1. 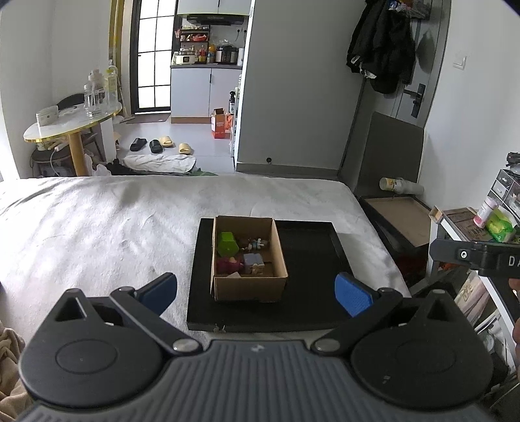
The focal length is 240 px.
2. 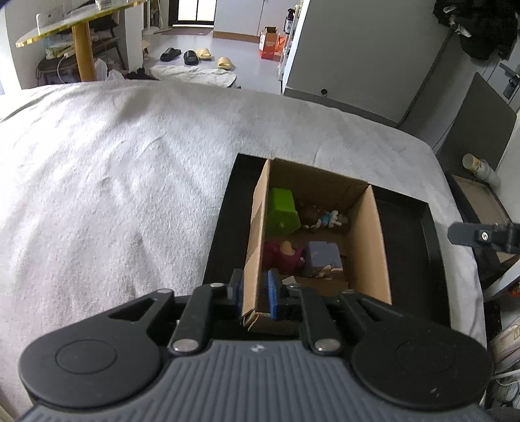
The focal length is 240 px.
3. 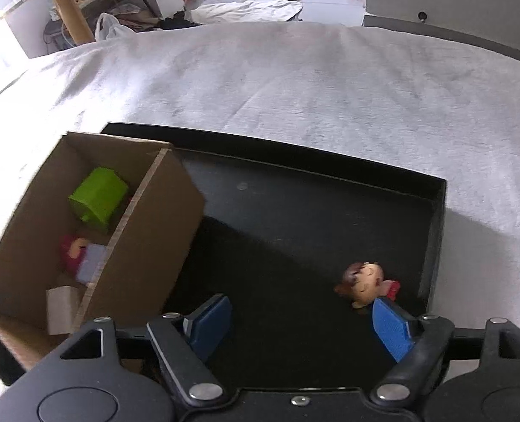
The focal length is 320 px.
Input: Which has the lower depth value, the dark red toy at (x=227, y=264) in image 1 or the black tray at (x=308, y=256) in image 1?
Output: The nearer one is the dark red toy.
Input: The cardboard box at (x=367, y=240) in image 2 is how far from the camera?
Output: It's 296mm away.
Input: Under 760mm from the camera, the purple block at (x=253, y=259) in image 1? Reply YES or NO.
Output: YES
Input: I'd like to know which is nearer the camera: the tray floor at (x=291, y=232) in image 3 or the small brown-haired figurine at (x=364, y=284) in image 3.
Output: The small brown-haired figurine.
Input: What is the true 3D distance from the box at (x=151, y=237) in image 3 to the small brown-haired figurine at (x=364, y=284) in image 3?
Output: Straight line: 159mm.
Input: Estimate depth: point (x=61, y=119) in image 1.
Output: That's 824mm.
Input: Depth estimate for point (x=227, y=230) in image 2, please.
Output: Somewhere near 344mm.
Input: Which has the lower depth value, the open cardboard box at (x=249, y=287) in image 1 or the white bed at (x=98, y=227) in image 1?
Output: The open cardboard box is closer to the camera.
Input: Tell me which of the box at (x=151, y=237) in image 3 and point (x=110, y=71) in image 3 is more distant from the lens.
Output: Point (x=110, y=71) in image 3, it's more distant.
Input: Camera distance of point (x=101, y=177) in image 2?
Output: It's 371mm away.
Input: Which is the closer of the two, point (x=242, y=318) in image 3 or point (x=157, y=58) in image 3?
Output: The nearer one is point (x=242, y=318) in image 3.
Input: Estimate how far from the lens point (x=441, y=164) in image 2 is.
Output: Close to 682mm.
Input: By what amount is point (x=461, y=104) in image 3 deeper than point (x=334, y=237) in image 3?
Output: Something like 52mm.
